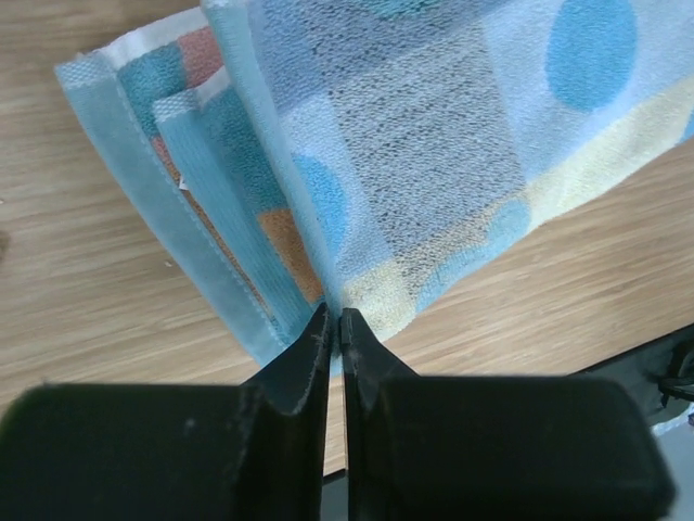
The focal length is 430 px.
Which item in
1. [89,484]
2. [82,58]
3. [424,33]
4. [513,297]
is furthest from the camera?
[513,297]

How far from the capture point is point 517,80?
157mm

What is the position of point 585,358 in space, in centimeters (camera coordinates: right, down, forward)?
(16.7, 6.7, 29.7)

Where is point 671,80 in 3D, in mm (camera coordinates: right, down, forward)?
(139, -78, 181)

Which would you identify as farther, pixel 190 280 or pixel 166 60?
pixel 190 280

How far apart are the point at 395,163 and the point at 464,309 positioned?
0.355 feet

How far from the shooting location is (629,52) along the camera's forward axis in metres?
0.168

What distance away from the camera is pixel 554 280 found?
0.247 meters

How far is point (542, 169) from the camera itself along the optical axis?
172 millimetres

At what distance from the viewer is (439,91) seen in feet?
0.488

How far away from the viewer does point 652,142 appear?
192 millimetres

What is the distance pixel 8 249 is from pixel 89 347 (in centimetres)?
4.6

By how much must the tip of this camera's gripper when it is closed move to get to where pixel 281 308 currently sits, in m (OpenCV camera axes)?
(-0.023, 0.000, 0.018)

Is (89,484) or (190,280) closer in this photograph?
(89,484)

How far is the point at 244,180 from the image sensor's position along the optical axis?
142 mm

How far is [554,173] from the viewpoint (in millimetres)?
174

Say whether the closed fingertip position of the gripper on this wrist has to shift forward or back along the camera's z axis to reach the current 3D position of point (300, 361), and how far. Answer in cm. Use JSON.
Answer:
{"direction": "back", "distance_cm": 5.6}

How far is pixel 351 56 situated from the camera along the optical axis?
136mm

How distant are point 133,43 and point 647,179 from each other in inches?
10.24

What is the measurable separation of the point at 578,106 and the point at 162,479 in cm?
19.0

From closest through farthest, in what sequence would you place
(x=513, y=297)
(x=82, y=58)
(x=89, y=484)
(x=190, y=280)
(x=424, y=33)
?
(x=89, y=484), (x=82, y=58), (x=424, y=33), (x=190, y=280), (x=513, y=297)

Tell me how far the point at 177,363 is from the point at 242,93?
0.374 feet

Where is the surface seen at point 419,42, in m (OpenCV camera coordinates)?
(0.024, -0.073, 0.141)

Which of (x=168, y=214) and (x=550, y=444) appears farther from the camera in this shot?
(x=168, y=214)

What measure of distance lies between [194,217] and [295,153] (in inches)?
1.63

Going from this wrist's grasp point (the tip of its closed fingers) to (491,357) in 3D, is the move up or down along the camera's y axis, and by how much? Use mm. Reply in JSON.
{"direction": "down", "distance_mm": 39}

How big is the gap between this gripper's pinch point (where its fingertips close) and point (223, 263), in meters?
0.047
